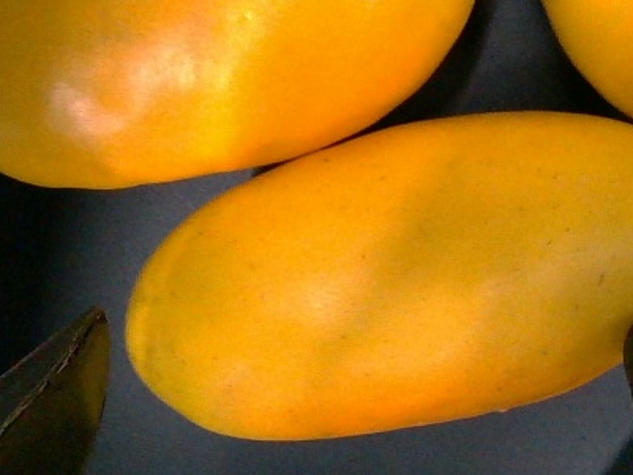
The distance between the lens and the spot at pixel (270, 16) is 9.3 centimetres.
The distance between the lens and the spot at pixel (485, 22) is 12.6 centimetres.
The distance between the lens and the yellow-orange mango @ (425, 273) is 9.9 centimetres.
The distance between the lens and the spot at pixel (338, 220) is 10.4 centimetres.
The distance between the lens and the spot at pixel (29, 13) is 10.0 centimetres.
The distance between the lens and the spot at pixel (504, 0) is 12.4 centimetres.
